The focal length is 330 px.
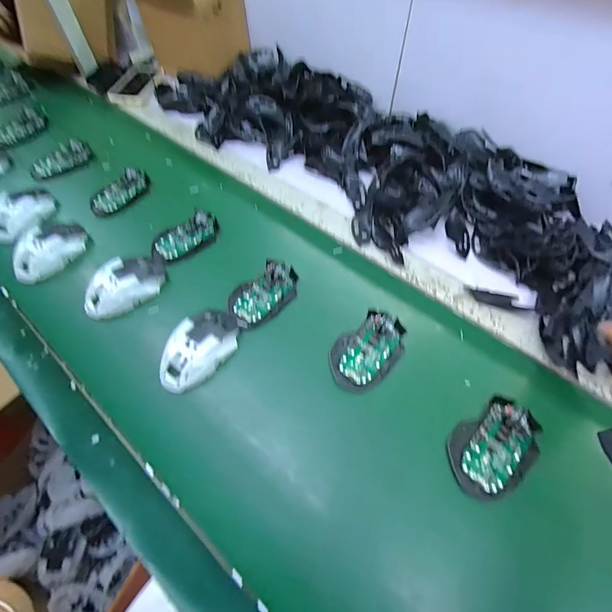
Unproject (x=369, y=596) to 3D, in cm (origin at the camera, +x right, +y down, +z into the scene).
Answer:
(6.9, 31.4, 36.0)

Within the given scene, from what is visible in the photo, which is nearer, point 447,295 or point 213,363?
point 213,363

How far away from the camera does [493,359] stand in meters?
0.436

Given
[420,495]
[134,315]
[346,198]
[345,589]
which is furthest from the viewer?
[346,198]

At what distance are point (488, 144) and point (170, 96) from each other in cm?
67.1

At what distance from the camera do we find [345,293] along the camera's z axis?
1.619ft

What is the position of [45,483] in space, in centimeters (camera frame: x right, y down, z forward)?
(-52.5, 35.7, 67.1)

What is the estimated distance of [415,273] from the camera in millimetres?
506

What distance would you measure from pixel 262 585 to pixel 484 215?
58.7 cm

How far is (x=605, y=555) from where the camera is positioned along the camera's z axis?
31.7 cm

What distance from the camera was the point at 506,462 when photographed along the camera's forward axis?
35.5 centimetres

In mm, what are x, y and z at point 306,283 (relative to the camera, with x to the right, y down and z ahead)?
(0, -34, 498)

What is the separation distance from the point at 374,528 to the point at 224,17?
3.121 ft

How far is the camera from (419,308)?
473mm

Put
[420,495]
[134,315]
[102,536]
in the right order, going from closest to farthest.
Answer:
[420,495] → [134,315] → [102,536]

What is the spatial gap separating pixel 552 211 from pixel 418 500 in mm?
486

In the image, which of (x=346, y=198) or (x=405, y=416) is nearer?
(x=405, y=416)

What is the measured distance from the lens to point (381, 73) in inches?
26.16

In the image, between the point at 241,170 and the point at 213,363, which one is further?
the point at 241,170

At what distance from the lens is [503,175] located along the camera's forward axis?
0.535 m

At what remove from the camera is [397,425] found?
420 mm

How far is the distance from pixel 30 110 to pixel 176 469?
2.808 feet

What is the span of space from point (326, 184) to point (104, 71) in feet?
2.190
